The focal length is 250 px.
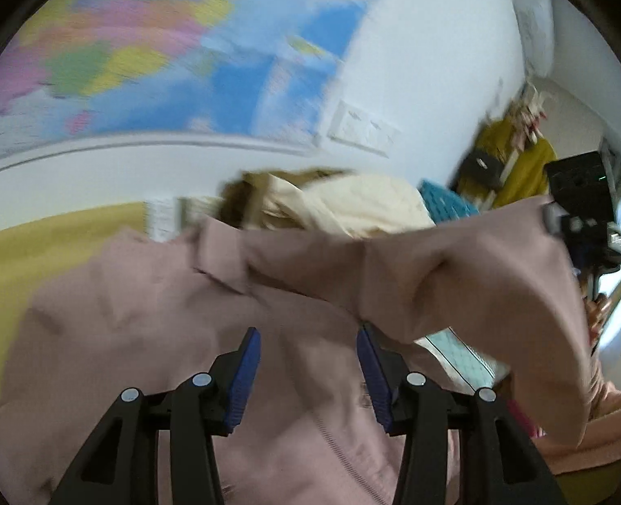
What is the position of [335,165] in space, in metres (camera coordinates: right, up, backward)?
(0.056, 0.193, -0.531)

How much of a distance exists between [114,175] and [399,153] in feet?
2.227

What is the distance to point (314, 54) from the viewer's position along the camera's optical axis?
316 mm

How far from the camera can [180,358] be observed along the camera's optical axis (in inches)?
7.39

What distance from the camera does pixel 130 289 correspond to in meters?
0.214

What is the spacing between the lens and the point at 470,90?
0.643 meters

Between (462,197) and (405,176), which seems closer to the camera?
(405,176)

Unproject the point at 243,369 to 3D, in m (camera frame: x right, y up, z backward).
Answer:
(-0.025, -0.043, -0.083)

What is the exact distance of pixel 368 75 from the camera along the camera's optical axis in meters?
0.402

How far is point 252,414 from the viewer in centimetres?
18.4

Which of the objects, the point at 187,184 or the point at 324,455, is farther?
the point at 187,184

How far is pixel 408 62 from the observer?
42.3cm

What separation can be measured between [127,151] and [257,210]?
0.695 feet

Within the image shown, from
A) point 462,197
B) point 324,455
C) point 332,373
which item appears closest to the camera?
point 324,455

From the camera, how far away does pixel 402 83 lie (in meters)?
0.464

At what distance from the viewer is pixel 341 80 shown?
381 millimetres

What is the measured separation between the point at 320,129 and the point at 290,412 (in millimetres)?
454

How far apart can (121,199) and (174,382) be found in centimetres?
27.6

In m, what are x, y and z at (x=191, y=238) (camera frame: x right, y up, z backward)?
(-0.163, 0.021, -0.318)

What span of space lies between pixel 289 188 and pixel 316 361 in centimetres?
21.8

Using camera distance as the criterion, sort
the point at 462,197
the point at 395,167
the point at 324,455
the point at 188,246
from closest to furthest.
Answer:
the point at 324,455 < the point at 188,246 < the point at 395,167 < the point at 462,197

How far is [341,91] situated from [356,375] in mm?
466

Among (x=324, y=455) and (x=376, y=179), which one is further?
(x=376, y=179)
